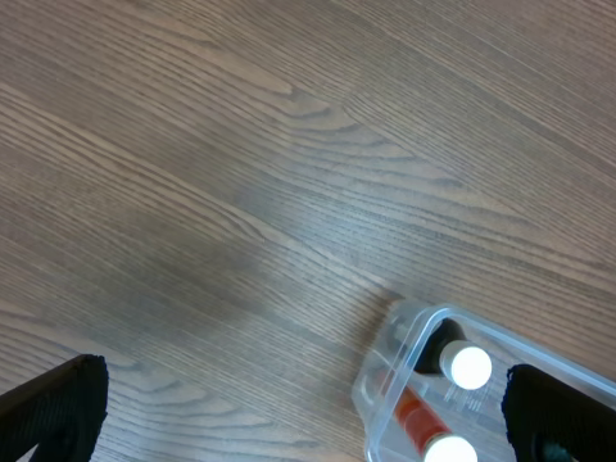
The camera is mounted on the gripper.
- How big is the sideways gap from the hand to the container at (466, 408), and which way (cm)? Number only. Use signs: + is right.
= 16.0
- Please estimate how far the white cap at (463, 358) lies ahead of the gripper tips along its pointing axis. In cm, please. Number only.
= 14.8
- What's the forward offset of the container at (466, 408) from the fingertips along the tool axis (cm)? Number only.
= 22.1
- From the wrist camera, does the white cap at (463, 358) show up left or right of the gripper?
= right
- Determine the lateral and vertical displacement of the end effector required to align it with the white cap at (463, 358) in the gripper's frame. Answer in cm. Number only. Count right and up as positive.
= [11.0, -13.2]
